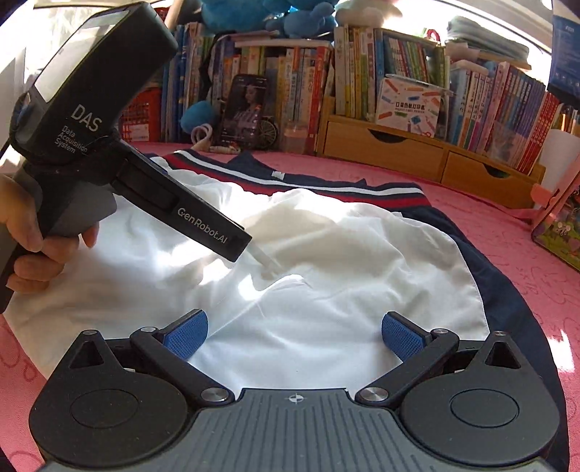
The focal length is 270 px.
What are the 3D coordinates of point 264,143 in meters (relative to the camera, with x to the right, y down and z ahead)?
(-0.066, -0.220, 0.526)

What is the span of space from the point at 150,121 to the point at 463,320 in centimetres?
66.8

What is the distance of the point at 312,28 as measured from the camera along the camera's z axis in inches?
16.38

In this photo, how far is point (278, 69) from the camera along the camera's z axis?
0.475m

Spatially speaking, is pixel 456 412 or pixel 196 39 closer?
pixel 456 412

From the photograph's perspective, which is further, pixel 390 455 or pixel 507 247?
pixel 507 247

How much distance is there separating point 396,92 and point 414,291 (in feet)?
1.370

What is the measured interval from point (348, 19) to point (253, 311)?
59.1 centimetres

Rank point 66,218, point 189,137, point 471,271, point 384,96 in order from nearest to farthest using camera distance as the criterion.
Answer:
point 66,218 < point 471,271 < point 384,96 < point 189,137

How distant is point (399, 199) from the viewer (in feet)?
0.843

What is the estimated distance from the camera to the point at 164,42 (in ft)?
0.243

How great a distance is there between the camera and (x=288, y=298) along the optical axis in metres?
0.138

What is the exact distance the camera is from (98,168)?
8.8 centimetres

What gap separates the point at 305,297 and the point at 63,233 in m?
0.145

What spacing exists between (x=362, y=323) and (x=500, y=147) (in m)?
0.547

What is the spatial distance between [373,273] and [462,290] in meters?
0.060

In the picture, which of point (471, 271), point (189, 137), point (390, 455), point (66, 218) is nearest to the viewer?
point (390, 455)

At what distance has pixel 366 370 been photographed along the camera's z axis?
11.1cm

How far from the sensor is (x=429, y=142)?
0.442 m

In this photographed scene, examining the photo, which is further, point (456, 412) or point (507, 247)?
point (507, 247)

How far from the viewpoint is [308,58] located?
44.4cm

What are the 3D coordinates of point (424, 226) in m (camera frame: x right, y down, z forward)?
(0.097, -0.018, 0.190)

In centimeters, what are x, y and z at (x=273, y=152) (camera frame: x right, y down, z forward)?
(-4.5, -19.4, 51.5)
